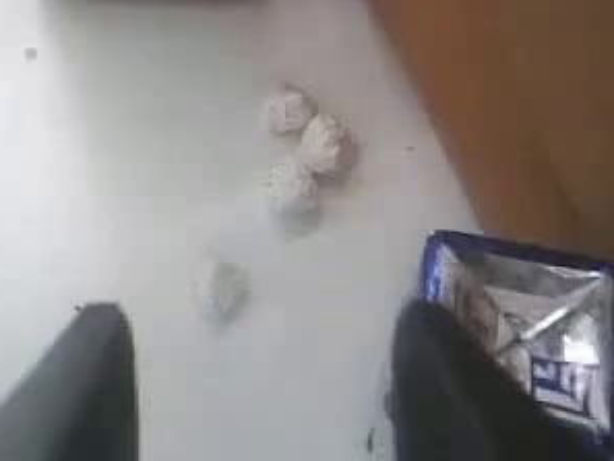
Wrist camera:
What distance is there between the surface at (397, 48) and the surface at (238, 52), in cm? 5.9 centimetres.
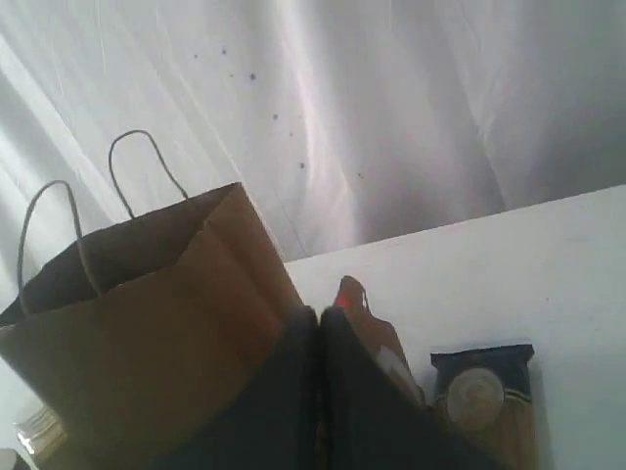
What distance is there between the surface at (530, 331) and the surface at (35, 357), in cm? 46.6 centimetres.
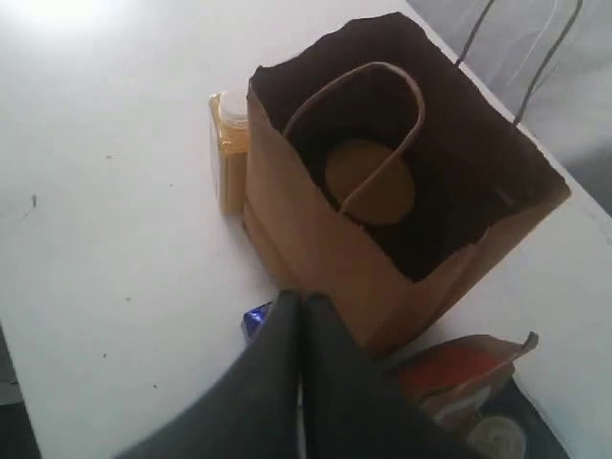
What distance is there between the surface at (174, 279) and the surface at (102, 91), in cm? 32.4 centimetres.
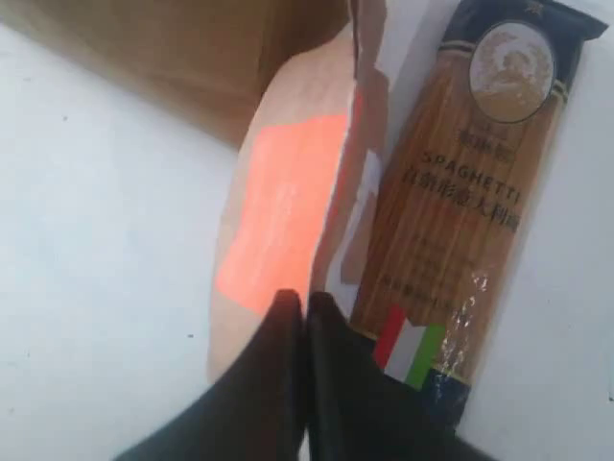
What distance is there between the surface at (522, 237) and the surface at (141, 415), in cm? 24.0 centimetres.
